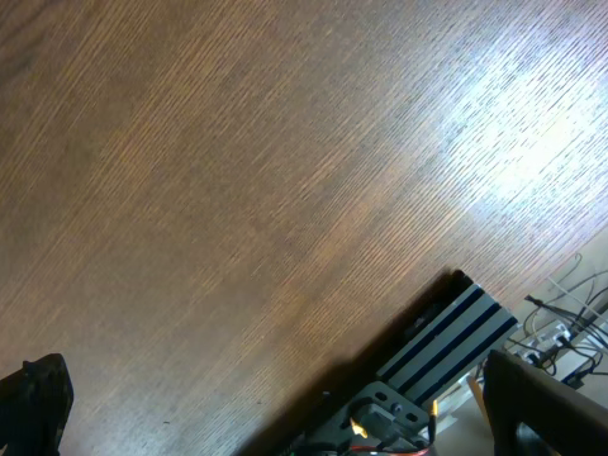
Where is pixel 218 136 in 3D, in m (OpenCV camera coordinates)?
(-0.056, -0.060, 0.266)

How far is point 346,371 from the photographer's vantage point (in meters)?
0.343

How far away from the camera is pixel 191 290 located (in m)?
0.303

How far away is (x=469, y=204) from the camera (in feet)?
0.990

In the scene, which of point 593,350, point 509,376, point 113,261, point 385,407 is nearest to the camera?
point 509,376

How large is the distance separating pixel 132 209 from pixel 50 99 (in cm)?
8.6

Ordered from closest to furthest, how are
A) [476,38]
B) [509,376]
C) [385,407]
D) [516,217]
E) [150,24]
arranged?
1. [509,376]
2. [150,24]
3. [476,38]
4. [516,217]
5. [385,407]

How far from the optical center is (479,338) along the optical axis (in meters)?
0.313

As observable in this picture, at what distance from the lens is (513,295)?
0.333 m

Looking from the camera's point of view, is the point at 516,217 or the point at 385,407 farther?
the point at 385,407

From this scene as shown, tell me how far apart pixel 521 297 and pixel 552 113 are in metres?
0.139

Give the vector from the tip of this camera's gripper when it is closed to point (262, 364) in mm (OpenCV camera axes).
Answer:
(-25, 76, 237)

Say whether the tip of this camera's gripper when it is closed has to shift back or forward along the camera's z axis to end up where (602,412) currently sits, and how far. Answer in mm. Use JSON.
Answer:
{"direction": "back", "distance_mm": 23}

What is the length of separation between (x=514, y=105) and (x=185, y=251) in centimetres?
24.4

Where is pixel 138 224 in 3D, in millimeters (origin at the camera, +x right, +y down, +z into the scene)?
(-117, -2, 280)

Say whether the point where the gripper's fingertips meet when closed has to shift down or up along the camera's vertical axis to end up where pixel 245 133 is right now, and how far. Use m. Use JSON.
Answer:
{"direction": "up", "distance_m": 0.096}

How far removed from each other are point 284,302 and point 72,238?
0.528ft

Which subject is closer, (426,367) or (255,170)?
(255,170)

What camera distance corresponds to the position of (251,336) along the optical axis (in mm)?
322

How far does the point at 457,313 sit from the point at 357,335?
76mm

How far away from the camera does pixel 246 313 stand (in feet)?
1.031

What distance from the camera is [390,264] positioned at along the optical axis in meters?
0.312

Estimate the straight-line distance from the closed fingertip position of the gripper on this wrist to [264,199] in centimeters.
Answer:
19.8

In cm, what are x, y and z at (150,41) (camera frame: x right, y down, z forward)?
(-9.4, -11.4, 24.1)

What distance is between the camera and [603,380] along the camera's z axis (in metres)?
1.140

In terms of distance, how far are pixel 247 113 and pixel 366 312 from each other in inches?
6.86
